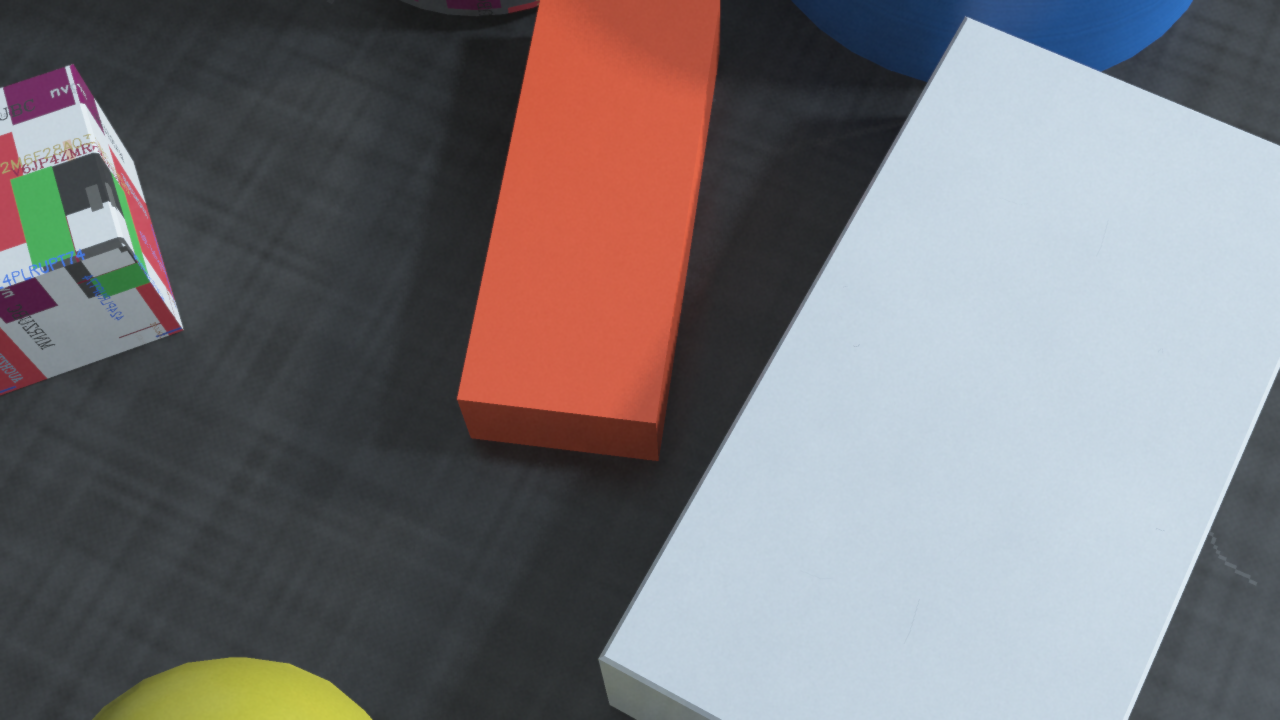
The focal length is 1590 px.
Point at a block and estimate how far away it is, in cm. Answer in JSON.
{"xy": [594, 228], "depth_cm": 32.8}
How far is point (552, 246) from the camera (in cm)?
32.7
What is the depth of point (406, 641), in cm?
31.5
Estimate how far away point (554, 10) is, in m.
0.352
